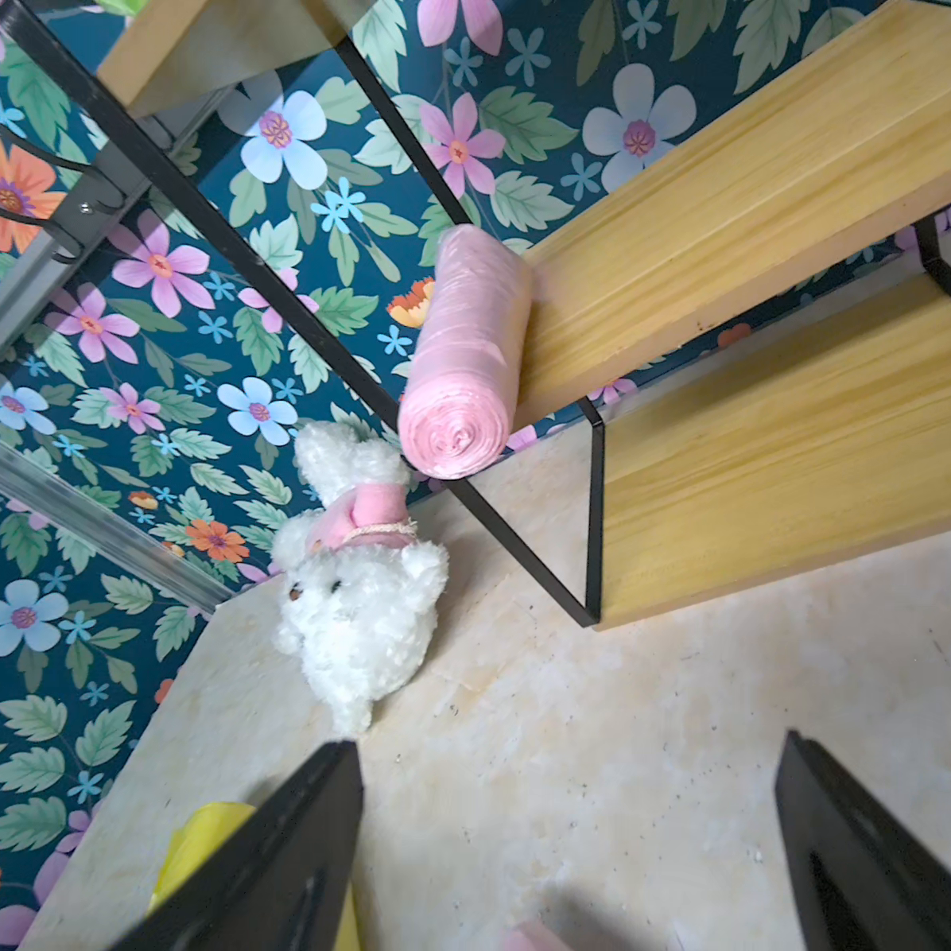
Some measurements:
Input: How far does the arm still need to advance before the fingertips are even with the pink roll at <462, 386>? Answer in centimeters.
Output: 14.0 centimeters
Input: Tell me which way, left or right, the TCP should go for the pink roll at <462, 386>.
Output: left
